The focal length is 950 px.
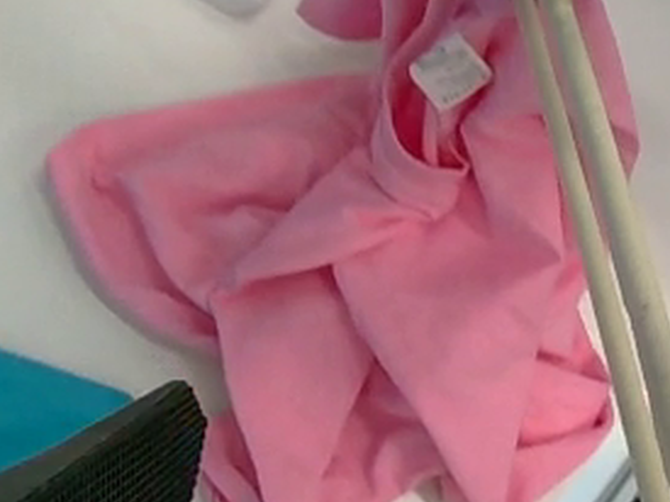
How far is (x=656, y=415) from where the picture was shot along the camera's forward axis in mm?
153

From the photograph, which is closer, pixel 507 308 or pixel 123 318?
pixel 507 308

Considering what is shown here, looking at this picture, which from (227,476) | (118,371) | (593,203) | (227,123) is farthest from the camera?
(227,123)

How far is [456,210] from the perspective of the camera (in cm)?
48.2

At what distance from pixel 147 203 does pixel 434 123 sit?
0.157 meters

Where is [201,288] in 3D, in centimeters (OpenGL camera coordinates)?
(-6.6, -1.9, -49.3)

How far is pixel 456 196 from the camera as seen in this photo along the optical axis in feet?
1.563

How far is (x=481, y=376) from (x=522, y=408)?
37 mm

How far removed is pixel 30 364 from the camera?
48.8cm

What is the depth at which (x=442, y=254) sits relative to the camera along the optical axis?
1.567 ft

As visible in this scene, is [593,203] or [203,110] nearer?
[593,203]

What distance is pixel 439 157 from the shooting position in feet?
1.552

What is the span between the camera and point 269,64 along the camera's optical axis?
58.6 cm

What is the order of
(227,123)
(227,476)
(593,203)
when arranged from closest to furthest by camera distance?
(593,203)
(227,476)
(227,123)

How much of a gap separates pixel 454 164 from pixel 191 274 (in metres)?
0.144

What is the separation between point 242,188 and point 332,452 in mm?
148

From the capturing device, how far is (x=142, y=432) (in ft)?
0.410

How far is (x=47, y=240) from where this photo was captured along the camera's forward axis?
528 millimetres

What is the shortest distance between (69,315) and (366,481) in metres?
0.175

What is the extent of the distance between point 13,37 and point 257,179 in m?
0.169

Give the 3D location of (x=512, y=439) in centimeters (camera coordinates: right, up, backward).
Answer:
(8.8, -9.3, -45.9)

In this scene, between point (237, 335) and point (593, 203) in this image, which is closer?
point (593, 203)

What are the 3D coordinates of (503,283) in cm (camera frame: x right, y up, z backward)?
(8.5, -1.7, -47.5)
